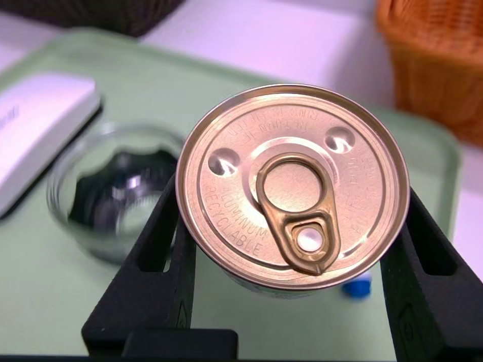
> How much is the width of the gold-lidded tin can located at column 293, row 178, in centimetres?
6.8 cm
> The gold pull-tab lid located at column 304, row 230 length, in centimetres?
3.5 cm
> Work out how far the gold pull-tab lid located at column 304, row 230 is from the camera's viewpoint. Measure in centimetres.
8.9 cm
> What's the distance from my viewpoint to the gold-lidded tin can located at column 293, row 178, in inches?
3.8 in
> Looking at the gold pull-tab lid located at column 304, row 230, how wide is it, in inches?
0.8 in
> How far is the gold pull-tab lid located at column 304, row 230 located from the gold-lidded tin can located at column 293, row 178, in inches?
0.6 in
